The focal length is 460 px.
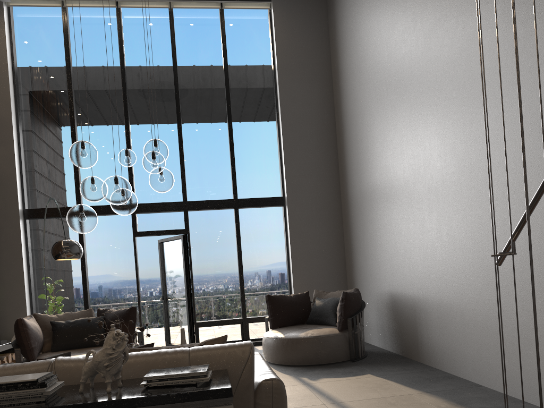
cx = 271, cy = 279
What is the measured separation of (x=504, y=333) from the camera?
3898mm

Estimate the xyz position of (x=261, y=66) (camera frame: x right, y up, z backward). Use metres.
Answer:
(-0.19, 3.73, -8.14)

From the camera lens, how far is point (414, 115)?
17.1 feet

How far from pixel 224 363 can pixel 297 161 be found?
6.19m

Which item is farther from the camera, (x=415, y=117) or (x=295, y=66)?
(x=295, y=66)

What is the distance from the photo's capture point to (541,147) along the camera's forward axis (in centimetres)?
334

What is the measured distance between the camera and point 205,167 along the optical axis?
7998mm

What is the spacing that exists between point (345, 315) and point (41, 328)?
3849 mm

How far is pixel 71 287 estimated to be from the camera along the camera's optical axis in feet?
25.2

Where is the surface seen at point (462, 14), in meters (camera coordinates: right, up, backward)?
(1.71, 2.37, -4.15)

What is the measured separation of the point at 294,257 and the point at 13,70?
545 centimetres

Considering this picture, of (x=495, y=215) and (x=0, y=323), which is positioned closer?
(x=495, y=215)

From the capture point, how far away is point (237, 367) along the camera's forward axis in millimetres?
2314

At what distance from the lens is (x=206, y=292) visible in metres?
7.99

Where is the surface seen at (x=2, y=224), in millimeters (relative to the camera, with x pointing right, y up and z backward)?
(-4208, 864, -7271)

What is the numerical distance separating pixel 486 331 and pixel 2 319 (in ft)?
22.5

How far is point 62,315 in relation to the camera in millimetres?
6128

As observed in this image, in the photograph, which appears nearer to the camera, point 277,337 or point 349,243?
point 277,337

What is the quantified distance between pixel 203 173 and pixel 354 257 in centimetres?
295

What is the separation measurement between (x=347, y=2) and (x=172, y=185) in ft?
15.4

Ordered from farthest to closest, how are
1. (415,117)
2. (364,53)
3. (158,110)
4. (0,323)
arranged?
(158,110)
(0,323)
(364,53)
(415,117)

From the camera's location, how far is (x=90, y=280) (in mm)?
7712

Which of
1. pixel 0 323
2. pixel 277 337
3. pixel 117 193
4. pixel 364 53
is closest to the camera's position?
pixel 117 193
